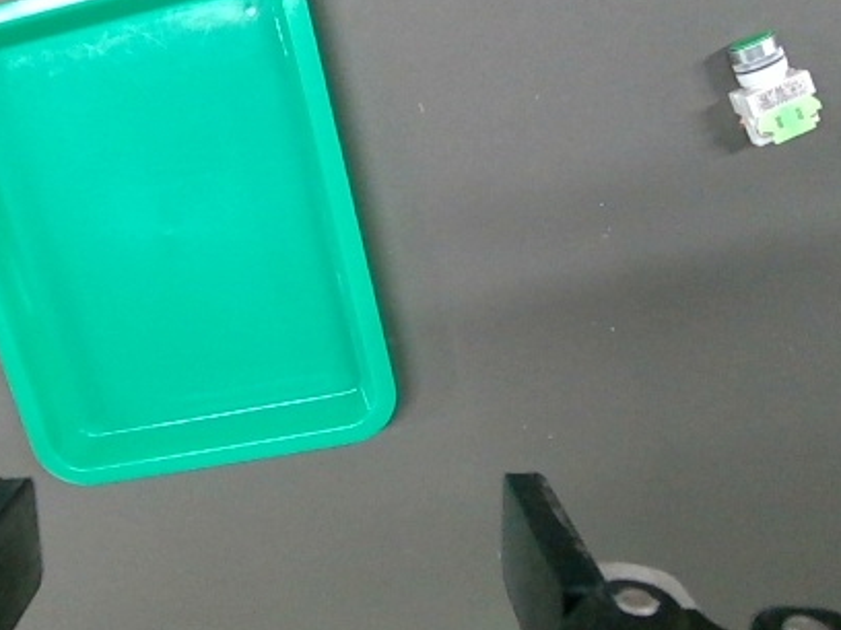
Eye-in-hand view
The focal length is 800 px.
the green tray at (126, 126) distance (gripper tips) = 409 millimetres
